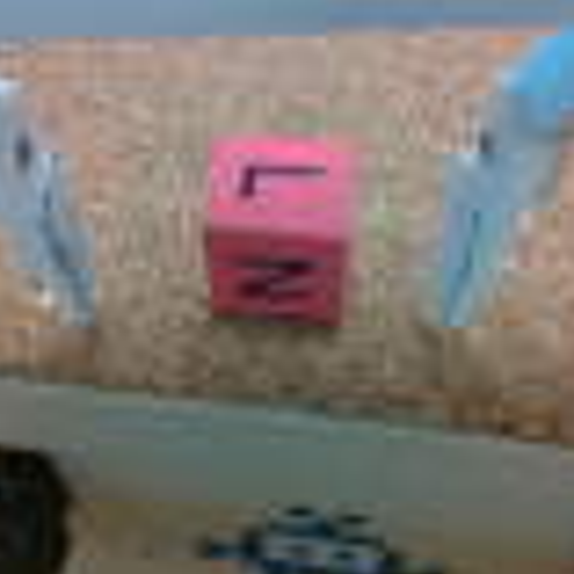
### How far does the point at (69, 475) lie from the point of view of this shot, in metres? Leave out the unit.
0.250

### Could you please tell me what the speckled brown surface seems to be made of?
Cork

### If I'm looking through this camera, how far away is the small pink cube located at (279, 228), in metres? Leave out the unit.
0.182

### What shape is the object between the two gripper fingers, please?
A cube

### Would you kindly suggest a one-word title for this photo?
Robotics

